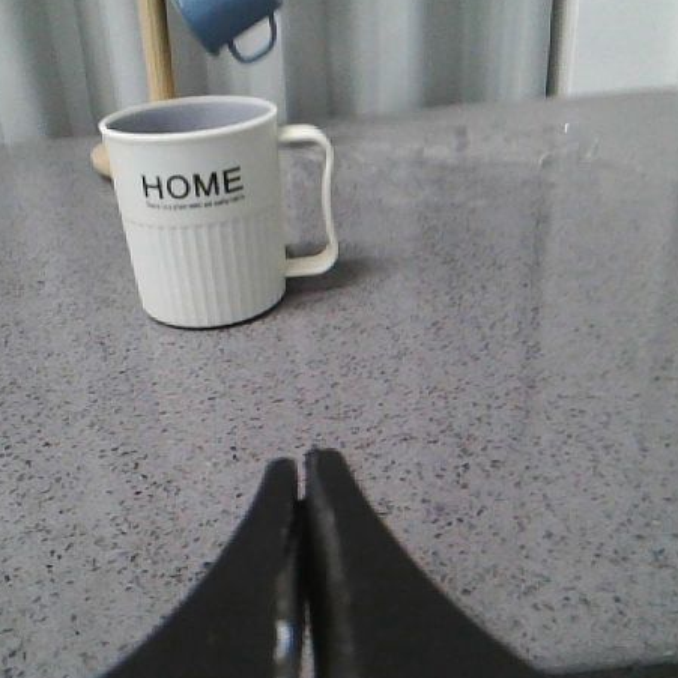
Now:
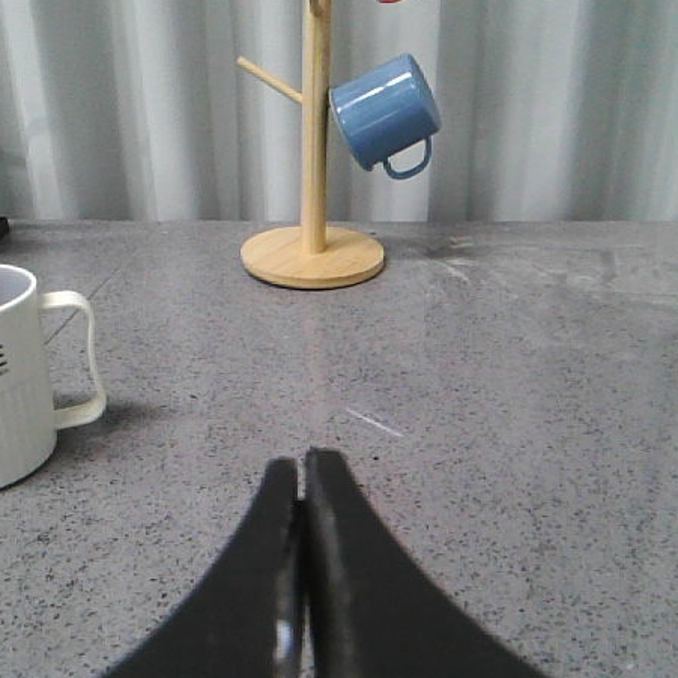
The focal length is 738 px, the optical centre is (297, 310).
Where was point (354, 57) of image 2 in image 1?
out of view
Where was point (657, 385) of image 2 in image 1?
[508, 219]
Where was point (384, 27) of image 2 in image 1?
out of view
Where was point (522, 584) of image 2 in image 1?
[379, 381]
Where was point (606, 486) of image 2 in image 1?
[460, 299]
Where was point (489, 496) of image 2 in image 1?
[348, 321]
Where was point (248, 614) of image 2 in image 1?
on the gripper
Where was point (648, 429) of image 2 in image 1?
[499, 252]
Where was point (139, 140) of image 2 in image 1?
out of view
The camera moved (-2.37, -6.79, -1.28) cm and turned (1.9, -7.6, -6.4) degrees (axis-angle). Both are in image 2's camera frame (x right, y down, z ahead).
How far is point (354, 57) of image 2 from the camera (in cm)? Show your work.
In image 1: out of view, so can't triangulate
Depth by eye ≈ 74.4 cm
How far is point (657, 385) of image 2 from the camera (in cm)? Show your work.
In image 1: (508, 219)
Lens distortion: small
With the camera's turn undone = (508, 219) rotated by (-1.9, 7.6, 6.4) degrees = (626, 271)
Disparity in y = 271 − 385 = -114 px
Pixels from centre = 271 − 310 = -39 px
Depth = (focal length × move down − pixels from centre × move ahead) ÷ disparity = (738 × (-6.79) − (-39) × (-1.28)) ÷ (-114) = (-5011.02 − 49.92) ÷ (-114) = -5060.94 ÷ (-114) = 44.4 cm
